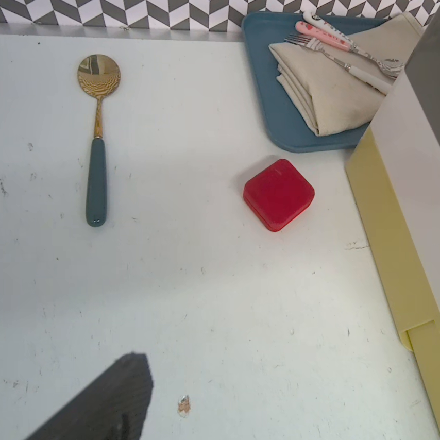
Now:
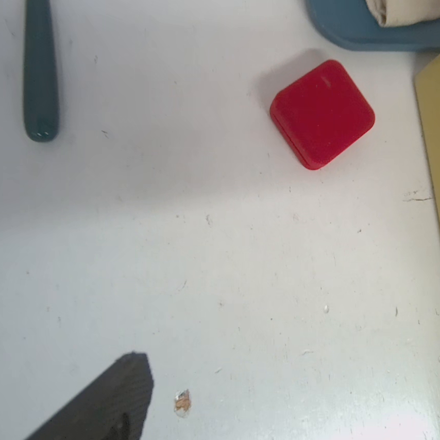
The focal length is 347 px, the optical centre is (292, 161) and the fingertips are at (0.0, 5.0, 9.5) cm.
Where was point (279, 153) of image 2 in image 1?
[251, 223]
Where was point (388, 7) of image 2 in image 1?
[319, 124]
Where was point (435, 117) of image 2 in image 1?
[359, 188]
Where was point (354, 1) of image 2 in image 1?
[298, 123]
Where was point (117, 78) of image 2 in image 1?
[143, 185]
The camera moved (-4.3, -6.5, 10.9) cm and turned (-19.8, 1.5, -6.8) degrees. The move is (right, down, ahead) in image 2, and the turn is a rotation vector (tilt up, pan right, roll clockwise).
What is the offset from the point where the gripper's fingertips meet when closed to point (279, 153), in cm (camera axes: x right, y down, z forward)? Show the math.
In image 1: (251, 223)
Lens distortion: small, but non-square pixels can throw off triangulation
Depth by eye ≈ 24.7 cm
Right of the camera = (x − centre x) × depth ÷ focal length = (279 − 292) × 24.7 ÷ 347 = -0.9 cm
Down from the camera = (y − centre y) × depth ÷ focal length = (153 − 161) × 24.7 ÷ 347 = -0.6 cm
Offset = (right, down, depth) − fingertips = (-0.9, -0.6, 24.7) − (0.0, 5.0, 9.5) = (-0.9, -5.6, 15.2) cm
If I closed now, would that point be between the fingertips? no
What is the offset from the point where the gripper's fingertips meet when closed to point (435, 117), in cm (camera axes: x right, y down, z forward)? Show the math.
In image 1: (359, 188)
Lens distortion: small
Corrected for the turn = (359, 188) rotated by (19.8, -1.5, 6.8) degrees = (355, 74)
Shift in x = 355 − 435 = -80 px
Pixels from centre = 355 − 292 = 63 px
Depth = (focal length × move right − pixels from centre × move ahead) ÷ shift = (347 × (-4.3) − 63 × 10.9) ÷ (-80) = (-1492.1 − 686.7) ÷ (-80) = -2178.8 ÷ (-80) = 27.2 cm
Right of the camera ≈ 11.1 cm
Down from the camera ≈ -3.3 cm
Offset = (right, down, depth) − fingertips = (11.1, -3.3, 27.2) − (0.0, 5.0, 9.5) = (11.1, -8.3, 17.7) cm
If I closed now, would that point be between the fingertips? no
